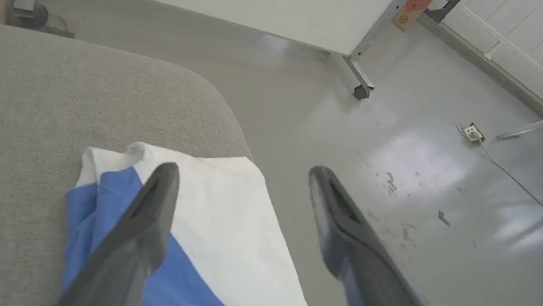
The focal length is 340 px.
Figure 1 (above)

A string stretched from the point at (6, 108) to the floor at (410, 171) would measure four feet.
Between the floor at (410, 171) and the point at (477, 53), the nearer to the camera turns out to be the floor at (410, 171).
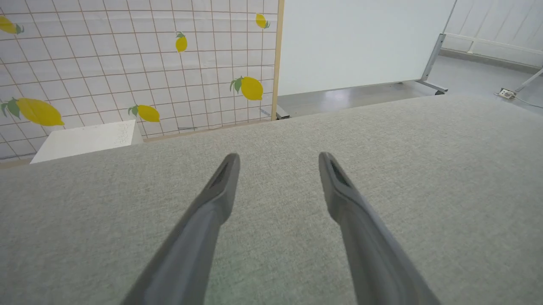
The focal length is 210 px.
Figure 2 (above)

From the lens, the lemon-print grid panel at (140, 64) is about two feet away.
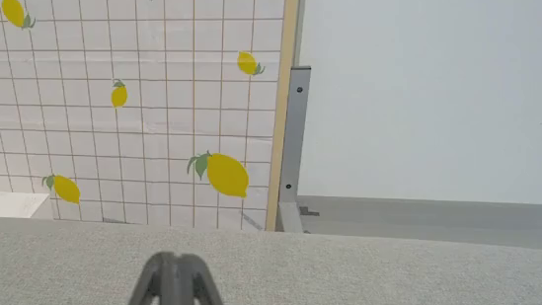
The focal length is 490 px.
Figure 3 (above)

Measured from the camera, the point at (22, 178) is three feet away.
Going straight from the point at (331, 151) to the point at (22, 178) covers two feet.
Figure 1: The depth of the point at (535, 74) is nine feet.
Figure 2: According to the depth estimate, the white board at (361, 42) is three feet from the camera.
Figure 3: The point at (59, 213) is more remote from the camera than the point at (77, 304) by two feet.
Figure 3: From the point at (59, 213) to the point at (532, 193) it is three feet.
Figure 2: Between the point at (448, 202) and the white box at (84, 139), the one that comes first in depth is the point at (448, 202).
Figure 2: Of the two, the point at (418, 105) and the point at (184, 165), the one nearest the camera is the point at (184, 165).
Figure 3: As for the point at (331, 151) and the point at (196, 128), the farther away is the point at (331, 151).
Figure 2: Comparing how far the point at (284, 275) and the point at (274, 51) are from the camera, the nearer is the point at (284, 275).
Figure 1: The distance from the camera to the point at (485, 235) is four feet.
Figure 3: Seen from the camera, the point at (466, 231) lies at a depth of four feet.
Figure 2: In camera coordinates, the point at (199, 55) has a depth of two feet.
